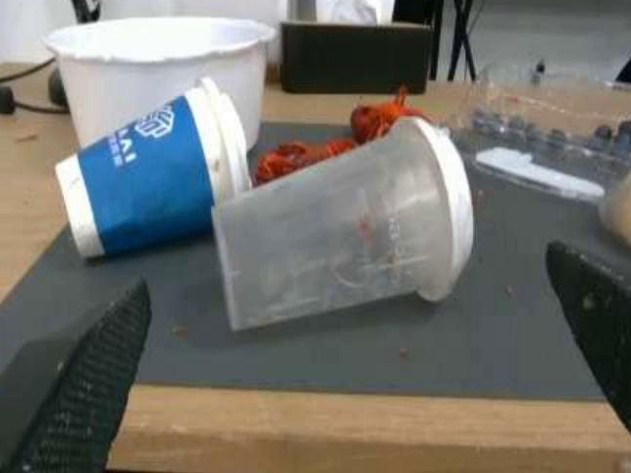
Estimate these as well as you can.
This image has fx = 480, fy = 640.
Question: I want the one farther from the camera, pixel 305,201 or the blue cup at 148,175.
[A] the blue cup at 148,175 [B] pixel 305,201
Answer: A

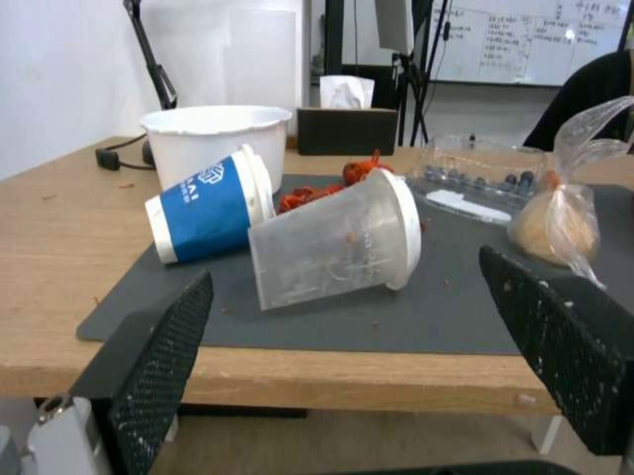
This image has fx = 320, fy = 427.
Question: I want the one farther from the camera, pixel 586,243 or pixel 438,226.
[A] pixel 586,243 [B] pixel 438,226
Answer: B

